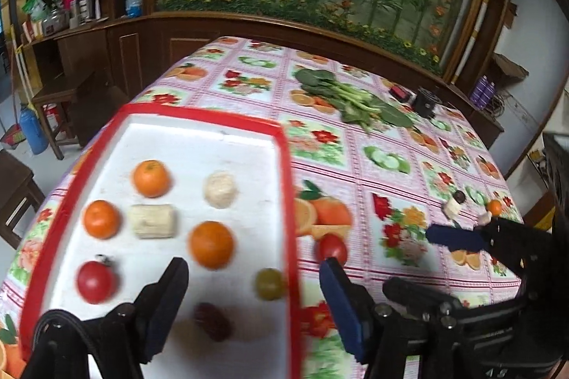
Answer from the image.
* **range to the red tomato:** 14 cm
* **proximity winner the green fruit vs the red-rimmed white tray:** The green fruit
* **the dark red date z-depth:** 15 cm
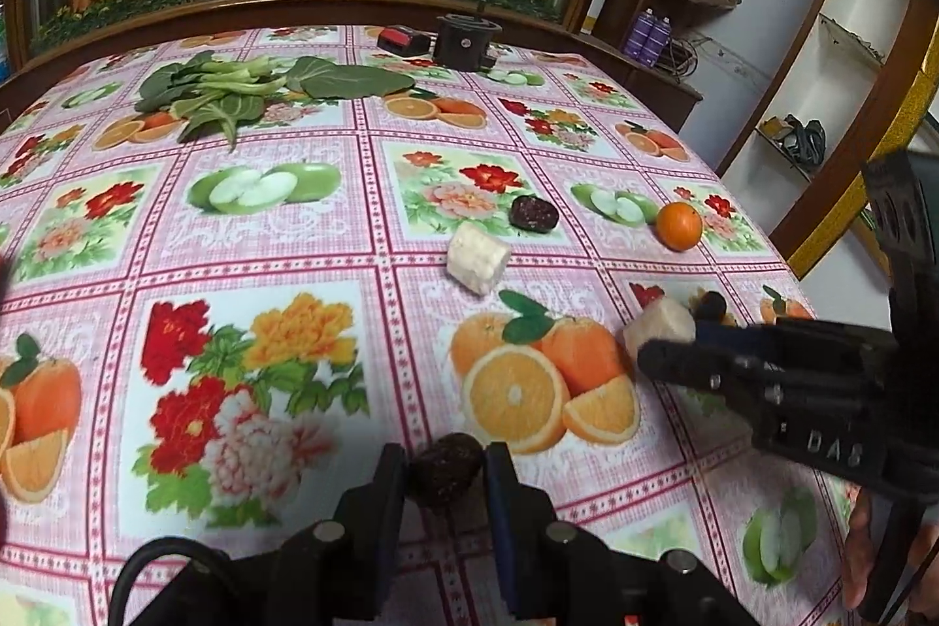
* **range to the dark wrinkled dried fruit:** 12 cm
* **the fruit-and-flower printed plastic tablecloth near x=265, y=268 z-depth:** 16 cm
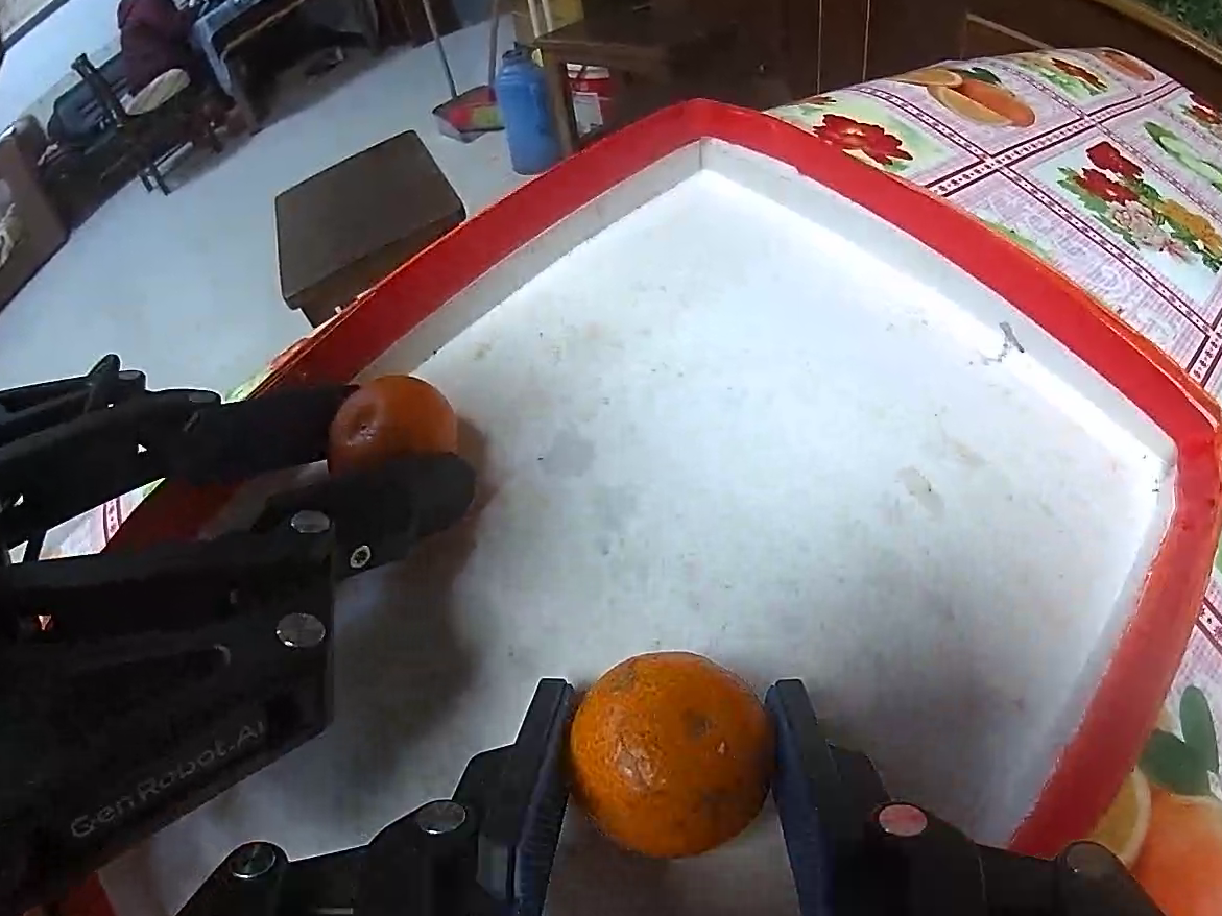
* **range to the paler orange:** 9 cm
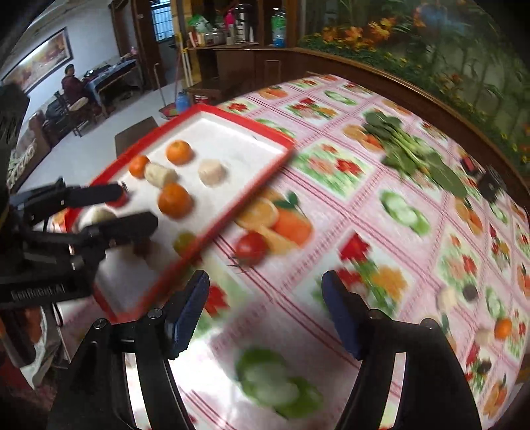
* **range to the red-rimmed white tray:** 20 cm
